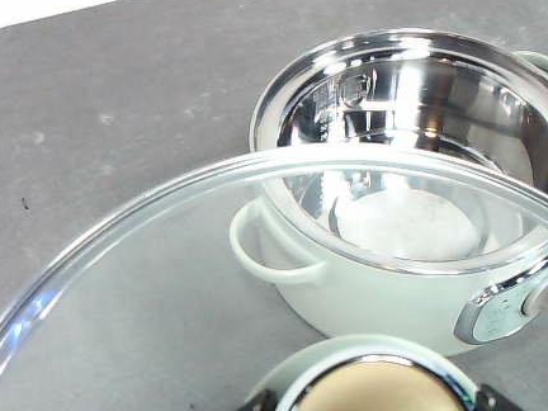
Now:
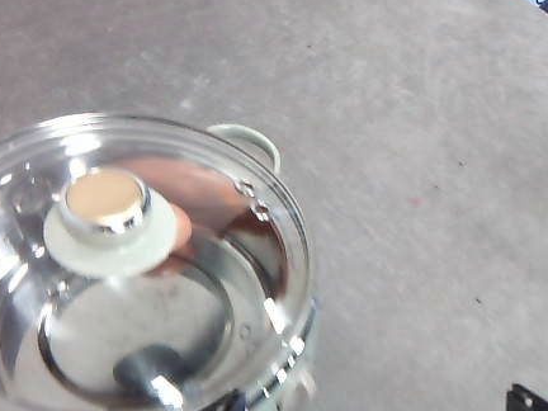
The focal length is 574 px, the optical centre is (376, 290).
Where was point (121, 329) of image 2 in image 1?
[391, 223]
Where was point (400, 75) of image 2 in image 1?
out of view
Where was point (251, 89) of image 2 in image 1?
[543, 54]
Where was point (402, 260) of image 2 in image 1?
out of view
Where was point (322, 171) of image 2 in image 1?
out of view
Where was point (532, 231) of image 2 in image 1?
out of view
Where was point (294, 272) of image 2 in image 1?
out of view
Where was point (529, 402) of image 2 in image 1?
on the gripper
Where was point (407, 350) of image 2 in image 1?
out of view
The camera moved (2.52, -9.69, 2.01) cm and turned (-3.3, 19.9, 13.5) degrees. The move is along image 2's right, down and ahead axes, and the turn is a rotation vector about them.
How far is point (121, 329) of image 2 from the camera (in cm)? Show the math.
Match in image 1: (391, 223)
Lens distortion: small
With the camera's turn undone = (391, 223) rotated by (3.3, -19.9, -13.5) degrees = (164, 207)
Parallax in y = 207 - 329 = -122 px
Pixels from centre = 207 - 290 = -83 px
Depth = (focal length * move down - pixels from centre * move ahead) / parallax = (574 * (-9.69) - (-83) * 2.01) / (-122) = (-5562.06 - (-166.83)) / (-122) = -5395.23 / (-122) = 44.2 cm
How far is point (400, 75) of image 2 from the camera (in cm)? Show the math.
Match in image 1: out of view, so can't triangulate
Estimated depth ≈ 72.1 cm
